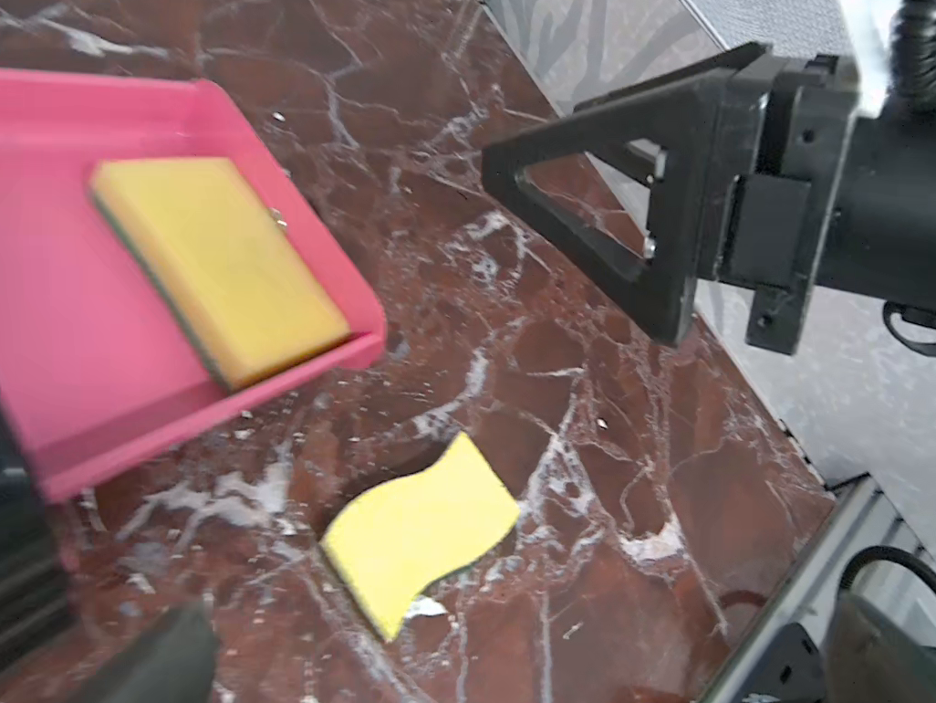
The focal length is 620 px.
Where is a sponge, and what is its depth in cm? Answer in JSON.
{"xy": [437, 518], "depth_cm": 37.7}
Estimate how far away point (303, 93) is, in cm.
54.4
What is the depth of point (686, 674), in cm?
42.6
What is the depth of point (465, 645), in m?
0.369
